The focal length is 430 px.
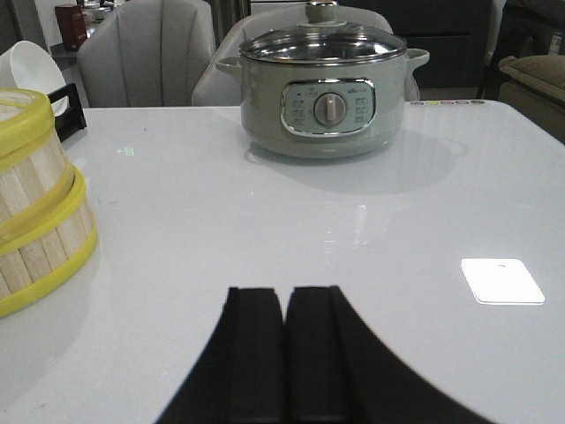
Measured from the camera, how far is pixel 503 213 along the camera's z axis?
477mm

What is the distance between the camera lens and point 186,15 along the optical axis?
1.414 meters

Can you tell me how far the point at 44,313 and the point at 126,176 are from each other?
0.265 m

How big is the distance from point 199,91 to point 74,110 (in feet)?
0.878

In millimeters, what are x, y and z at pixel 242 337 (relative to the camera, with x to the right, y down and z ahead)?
(-8, 29, 93)

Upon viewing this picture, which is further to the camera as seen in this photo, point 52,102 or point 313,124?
point 52,102

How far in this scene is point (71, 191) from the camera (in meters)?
0.413

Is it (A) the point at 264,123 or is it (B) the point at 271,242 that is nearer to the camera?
(B) the point at 271,242

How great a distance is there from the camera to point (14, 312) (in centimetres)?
36.7

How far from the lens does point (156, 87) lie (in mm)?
1530

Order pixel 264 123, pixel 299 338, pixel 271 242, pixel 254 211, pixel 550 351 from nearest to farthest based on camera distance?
pixel 299 338, pixel 550 351, pixel 271 242, pixel 254 211, pixel 264 123

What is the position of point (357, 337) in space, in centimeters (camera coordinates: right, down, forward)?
(1.6, 2.8, 9.1)

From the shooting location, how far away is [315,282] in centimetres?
38.3

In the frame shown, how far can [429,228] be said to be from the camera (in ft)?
1.491

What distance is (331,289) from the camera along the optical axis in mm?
114

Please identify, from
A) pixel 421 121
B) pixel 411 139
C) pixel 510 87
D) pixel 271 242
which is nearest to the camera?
pixel 271 242

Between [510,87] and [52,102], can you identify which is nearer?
[52,102]

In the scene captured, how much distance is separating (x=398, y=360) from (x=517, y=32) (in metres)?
2.191

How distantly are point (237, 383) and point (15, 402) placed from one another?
28.7cm

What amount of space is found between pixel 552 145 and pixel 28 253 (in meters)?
0.678

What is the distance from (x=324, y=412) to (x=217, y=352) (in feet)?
0.081

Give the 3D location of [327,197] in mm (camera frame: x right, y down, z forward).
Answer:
(57, -6, 522)

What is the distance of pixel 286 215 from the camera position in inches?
19.17
